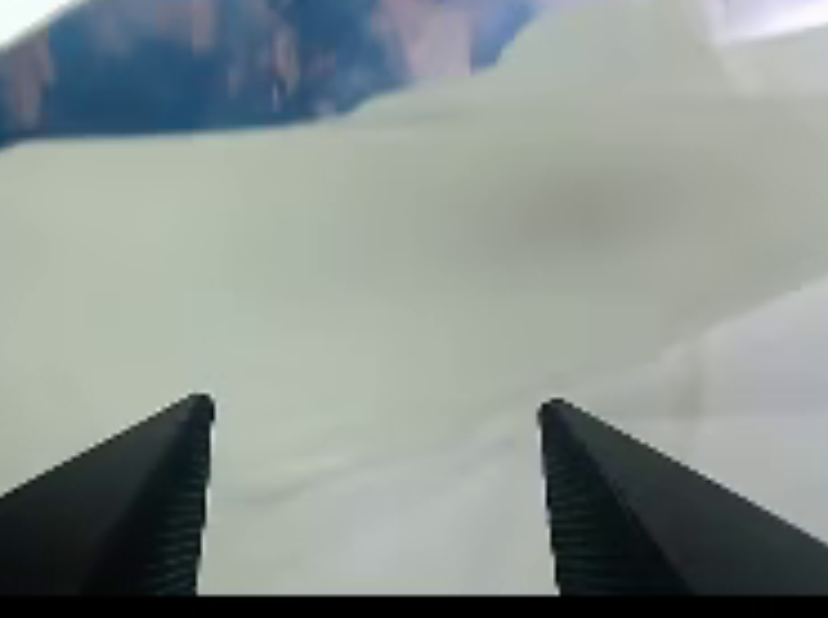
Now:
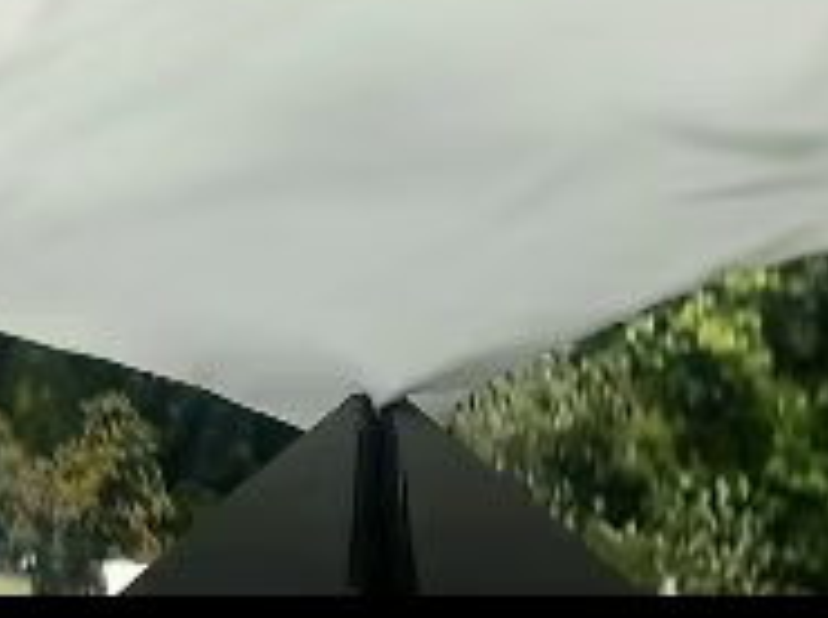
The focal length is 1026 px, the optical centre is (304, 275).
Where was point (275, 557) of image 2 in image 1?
on the gripper
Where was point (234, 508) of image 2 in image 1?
on the gripper
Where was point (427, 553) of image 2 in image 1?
on the gripper
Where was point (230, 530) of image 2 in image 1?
on the gripper
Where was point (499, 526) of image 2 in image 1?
on the gripper
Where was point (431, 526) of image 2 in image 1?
on the gripper
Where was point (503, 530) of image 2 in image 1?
on the gripper
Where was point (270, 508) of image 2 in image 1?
on the gripper
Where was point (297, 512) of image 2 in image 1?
on the gripper
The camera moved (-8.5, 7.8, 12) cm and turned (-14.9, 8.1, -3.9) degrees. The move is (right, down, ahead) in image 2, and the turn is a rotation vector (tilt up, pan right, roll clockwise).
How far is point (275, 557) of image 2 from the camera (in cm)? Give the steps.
In image 1: it moves with the camera, so can't triangulate
Estimated depth ≈ 10.8 cm
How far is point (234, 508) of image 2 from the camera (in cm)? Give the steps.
In image 1: it moves with the camera, so can't triangulate
Estimated depth ≈ 11.9 cm
